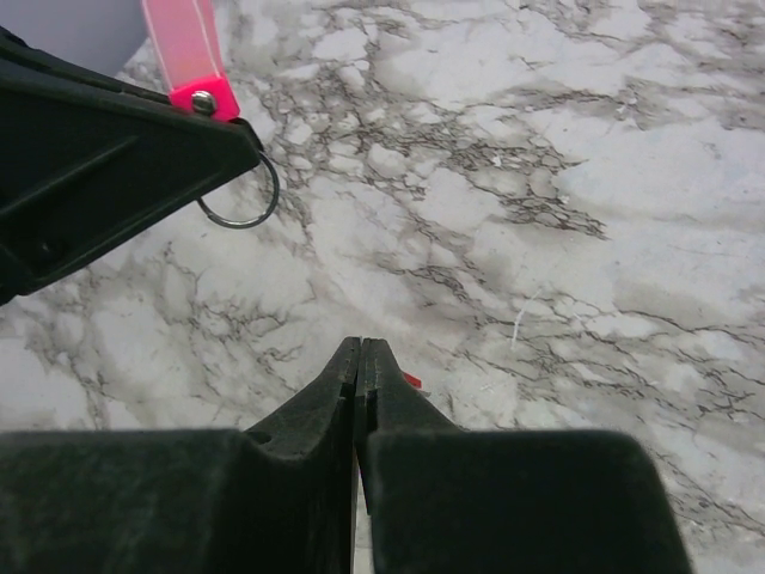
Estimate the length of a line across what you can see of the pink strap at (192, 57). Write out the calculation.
True span ≈ 1.8 cm
Edge pixels: (162, 66), (218, 51)
Apparent span = √((218 − 162)² + (66 − 51)²) = 58 px
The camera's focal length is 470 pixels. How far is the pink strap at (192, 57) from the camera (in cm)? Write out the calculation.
Depth = focal length × true span ÷ apparent span = 470 × 1.8 ÷ 58 = 14.6 cm
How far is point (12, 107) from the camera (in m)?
0.13
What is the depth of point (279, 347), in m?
0.33
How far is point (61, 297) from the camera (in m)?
0.42
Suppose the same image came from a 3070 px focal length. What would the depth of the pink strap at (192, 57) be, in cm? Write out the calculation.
Depth = focal length × true span ÷ apparent span = 3070 × 1.8 ÷ 58 = 95.3 cm
